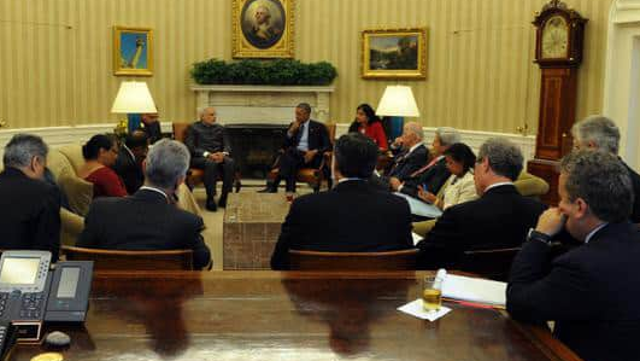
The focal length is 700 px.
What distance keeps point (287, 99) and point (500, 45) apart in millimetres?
3278

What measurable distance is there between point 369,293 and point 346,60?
8.84 m

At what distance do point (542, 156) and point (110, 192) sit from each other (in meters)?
5.71

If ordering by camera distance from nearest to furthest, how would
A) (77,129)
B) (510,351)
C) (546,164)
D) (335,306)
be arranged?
(510,351) < (335,306) < (546,164) < (77,129)

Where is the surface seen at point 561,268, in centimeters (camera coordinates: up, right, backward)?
(-27, 75, -220)

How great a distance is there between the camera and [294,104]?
10.9 m

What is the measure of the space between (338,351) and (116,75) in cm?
948

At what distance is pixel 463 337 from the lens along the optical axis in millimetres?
2129

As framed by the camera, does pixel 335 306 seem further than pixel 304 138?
No

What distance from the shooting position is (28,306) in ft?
6.93

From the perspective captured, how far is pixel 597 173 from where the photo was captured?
2316 millimetres

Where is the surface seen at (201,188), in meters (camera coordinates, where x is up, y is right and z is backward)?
(-0.13, -1.78, -10.59)

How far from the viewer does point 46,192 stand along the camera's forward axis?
3.58 m

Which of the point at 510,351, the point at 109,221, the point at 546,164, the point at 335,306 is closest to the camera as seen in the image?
the point at 510,351

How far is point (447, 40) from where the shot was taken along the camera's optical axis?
10503 mm

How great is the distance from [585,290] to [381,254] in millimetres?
1005

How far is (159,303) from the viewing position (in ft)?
7.83

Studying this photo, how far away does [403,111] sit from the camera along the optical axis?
891 cm

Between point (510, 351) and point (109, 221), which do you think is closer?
point (510, 351)

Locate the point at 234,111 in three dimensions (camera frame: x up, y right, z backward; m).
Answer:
(1.07, -1.33, -10.91)

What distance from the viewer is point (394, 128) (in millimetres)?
10176

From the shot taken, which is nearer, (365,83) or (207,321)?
(207,321)

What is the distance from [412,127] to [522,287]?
4756mm
